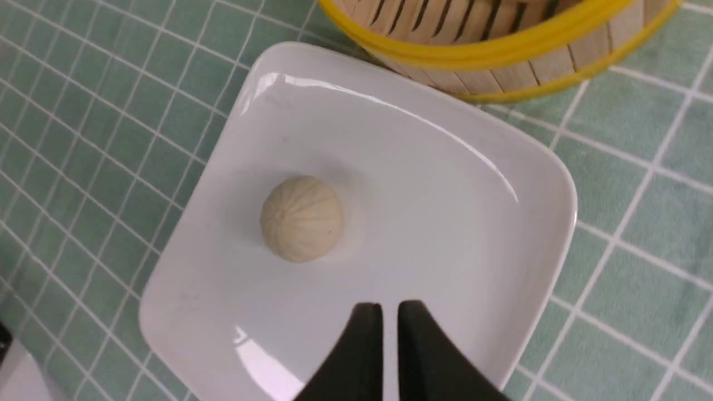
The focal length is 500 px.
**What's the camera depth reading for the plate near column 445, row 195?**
Approximately 306 mm.

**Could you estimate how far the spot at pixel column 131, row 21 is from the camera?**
Approximately 521 mm.

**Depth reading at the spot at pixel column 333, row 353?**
Approximately 91 mm.

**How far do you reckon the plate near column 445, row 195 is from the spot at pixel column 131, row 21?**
Approximately 405 mm.

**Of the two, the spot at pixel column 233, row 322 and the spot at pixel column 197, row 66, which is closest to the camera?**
The spot at pixel column 233, row 322.

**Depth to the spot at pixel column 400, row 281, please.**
Approximately 313 mm.

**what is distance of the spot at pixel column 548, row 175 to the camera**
Approximately 268 mm.

